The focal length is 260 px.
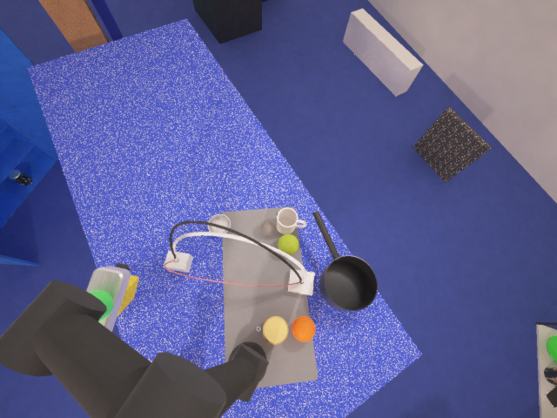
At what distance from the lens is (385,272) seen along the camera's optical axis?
1785 millimetres

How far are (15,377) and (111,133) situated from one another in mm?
1513

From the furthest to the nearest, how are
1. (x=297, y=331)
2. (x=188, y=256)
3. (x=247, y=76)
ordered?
1. (x=247, y=76)
2. (x=188, y=256)
3. (x=297, y=331)

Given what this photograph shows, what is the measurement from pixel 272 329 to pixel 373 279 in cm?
35.8

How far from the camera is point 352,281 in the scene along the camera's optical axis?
0.913 meters

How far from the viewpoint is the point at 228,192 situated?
1.026 meters

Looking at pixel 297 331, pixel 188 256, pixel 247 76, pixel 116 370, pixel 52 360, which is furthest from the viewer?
pixel 247 76

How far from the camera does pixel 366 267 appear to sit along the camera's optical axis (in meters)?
0.866

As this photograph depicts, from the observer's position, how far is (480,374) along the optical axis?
1578mm

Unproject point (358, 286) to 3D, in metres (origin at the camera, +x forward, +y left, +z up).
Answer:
(0.909, -0.276, -0.267)

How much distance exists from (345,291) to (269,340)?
31.5 centimetres

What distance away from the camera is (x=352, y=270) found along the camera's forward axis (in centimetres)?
92.8

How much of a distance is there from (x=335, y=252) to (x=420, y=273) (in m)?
1.261

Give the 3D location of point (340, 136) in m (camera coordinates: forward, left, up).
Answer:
(2.203, -0.523, 0.611)

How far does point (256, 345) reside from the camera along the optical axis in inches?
31.41

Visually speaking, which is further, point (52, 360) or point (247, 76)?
point (247, 76)

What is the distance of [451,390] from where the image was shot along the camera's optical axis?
153.7 cm

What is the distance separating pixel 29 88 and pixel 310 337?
6.310 ft

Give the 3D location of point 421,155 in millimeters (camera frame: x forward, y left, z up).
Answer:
(2148, -1174, 439)

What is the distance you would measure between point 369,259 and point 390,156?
89.6 cm

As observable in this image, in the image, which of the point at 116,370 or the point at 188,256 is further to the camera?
the point at 188,256

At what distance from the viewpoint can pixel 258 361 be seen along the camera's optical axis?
65.3 centimetres
